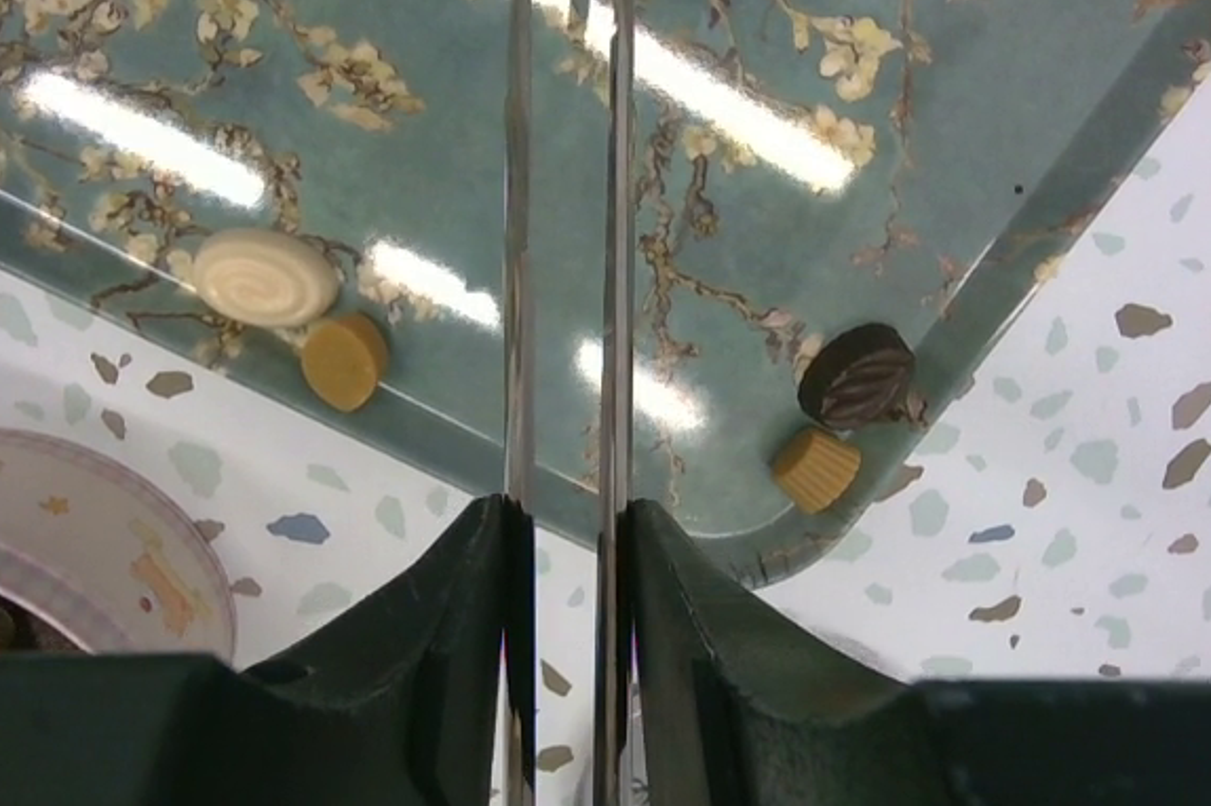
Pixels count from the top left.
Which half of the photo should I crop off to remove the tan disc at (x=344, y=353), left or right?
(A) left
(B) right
A
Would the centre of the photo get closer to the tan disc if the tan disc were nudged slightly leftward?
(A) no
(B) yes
A
